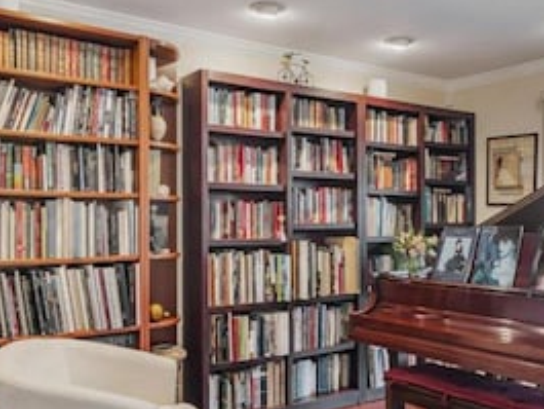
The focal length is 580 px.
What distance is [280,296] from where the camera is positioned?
385 centimetres

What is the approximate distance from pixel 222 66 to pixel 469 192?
231cm

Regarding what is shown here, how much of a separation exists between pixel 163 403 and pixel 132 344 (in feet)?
2.31

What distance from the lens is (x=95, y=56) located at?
10.7ft

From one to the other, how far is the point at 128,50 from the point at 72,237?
1.09m

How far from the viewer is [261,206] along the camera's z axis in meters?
3.87

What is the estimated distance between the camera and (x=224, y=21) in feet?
12.1

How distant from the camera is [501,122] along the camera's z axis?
4720 mm

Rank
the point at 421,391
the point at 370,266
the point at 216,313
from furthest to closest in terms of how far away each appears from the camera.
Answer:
1. the point at 370,266
2. the point at 216,313
3. the point at 421,391

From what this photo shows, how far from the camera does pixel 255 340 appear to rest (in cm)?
375

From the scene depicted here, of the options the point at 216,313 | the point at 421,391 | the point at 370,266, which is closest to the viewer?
the point at 421,391

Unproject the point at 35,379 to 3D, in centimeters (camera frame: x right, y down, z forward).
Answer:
(-86, 64, 218)

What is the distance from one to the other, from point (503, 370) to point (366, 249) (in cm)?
194

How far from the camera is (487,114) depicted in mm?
4847

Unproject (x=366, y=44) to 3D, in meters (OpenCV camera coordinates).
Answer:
(0.67, -1.12, 4.13)

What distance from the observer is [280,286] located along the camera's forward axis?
386cm

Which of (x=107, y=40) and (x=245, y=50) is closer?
(x=107, y=40)

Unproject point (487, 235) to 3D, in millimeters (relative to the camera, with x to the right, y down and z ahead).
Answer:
(1108, 160, 2918)

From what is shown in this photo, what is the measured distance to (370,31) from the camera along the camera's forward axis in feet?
12.6

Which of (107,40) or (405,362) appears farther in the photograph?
(405,362)

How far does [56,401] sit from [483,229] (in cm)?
213

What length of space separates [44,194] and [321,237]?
1988 mm

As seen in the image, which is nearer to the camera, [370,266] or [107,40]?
[107,40]
